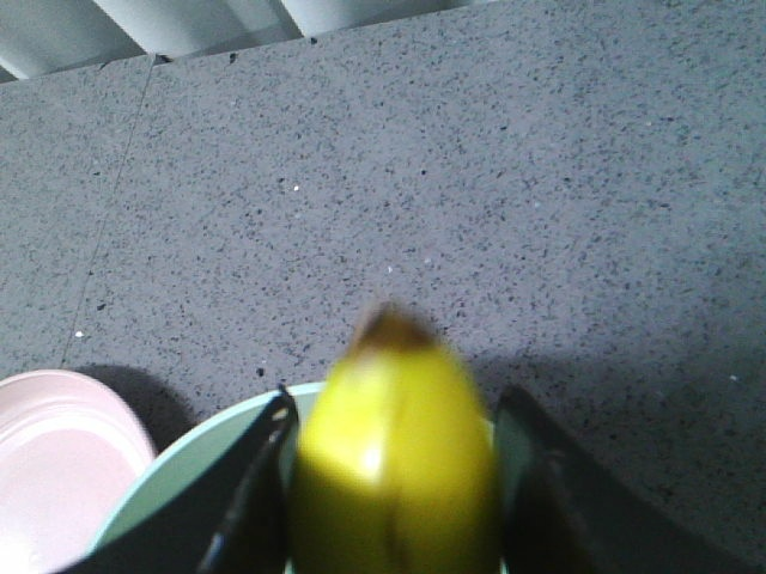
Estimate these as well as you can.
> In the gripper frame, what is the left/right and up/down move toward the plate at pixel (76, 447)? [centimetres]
left 16.6 and down 12.9
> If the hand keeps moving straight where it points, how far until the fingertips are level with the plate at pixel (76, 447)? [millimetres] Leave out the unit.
170
